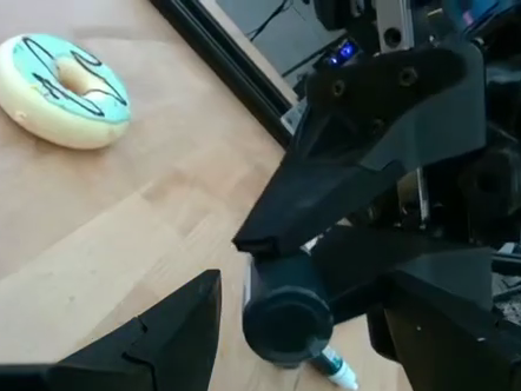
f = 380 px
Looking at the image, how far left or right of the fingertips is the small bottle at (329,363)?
Roughly 1.4 in right.
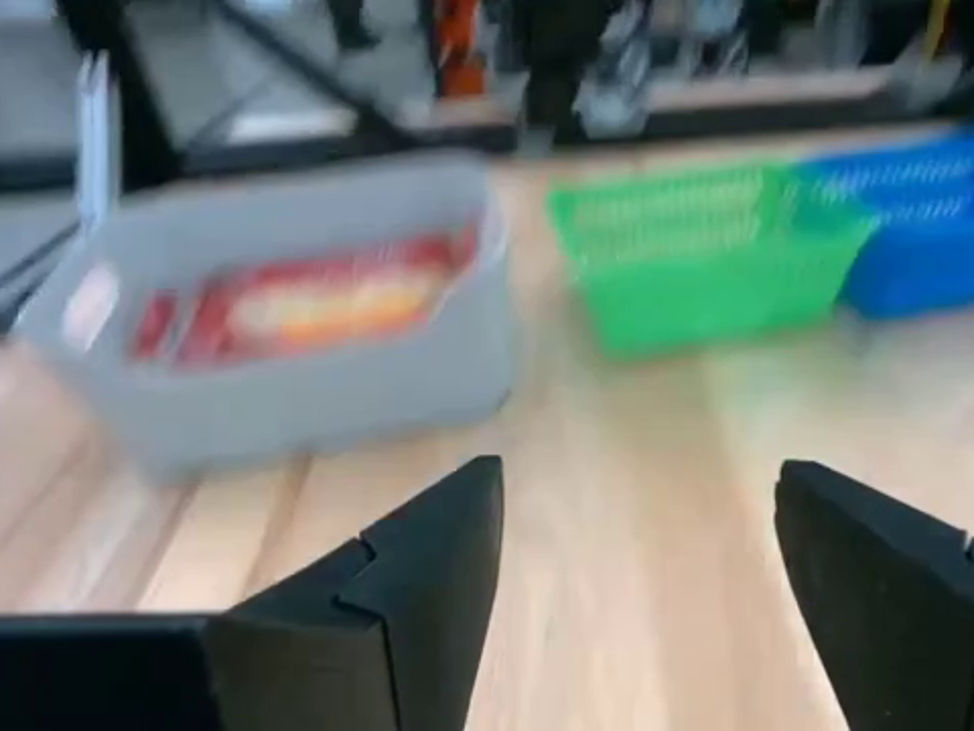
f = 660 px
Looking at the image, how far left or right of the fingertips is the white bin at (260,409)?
Roughly 5.7 in left.
